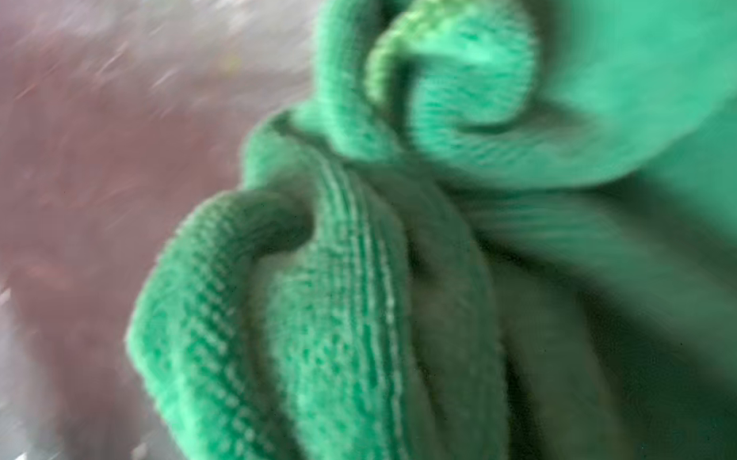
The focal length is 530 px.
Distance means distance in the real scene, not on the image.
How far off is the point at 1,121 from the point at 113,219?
0.587 feet

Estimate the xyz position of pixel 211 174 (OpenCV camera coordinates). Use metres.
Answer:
(-0.052, -0.018, 0.178)

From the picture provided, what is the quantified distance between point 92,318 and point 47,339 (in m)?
0.044

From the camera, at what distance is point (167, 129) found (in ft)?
0.657

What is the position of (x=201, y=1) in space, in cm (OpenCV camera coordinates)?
(-6.3, -8.1, 19.3)

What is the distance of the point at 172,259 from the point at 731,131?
7.7 centimetres

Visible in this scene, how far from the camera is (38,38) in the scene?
31.0 centimetres

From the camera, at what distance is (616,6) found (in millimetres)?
73

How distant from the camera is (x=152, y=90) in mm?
212

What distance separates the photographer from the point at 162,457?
0.596ft

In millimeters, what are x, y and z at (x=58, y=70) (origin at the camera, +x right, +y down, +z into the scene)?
(-166, -81, 282)

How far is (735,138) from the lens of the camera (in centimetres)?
6.9

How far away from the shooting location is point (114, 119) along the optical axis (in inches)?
9.07

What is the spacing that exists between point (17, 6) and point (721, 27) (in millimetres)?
409

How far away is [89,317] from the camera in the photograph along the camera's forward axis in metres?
0.227

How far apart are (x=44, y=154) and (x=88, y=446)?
0.470 ft

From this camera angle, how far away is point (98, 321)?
220 millimetres
